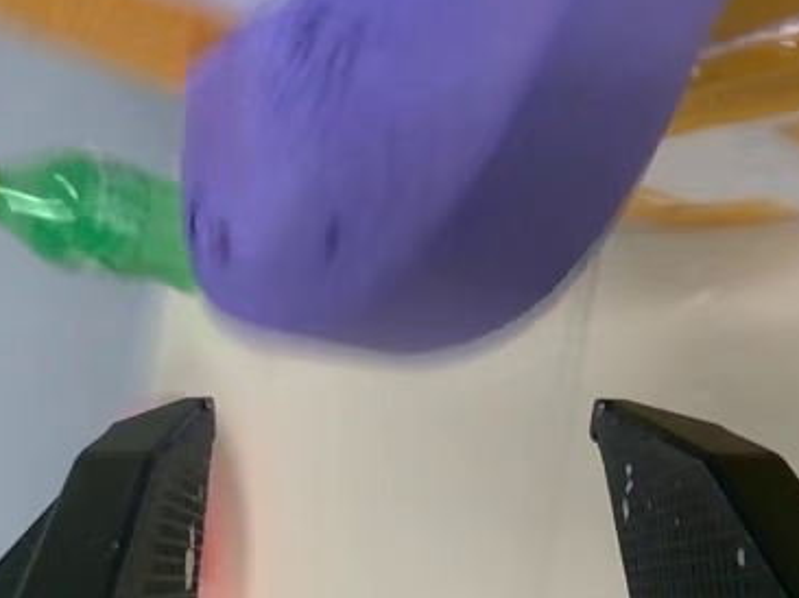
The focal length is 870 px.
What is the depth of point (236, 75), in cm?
12.7
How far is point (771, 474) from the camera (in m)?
0.078
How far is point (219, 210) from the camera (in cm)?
12.7
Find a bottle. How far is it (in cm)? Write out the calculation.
Pixel: (79, 208)
Edge pixels: (65, 264), (87, 153)
Span in pixels = sqrt((87 - 65)^2 + (264 - 153)^2) = 113 px
Actual span ≈ 5.7 cm
Distance from the camera = focal length * actual span / span in pixels = 870 * 5.7 / 113 = 43.9 cm
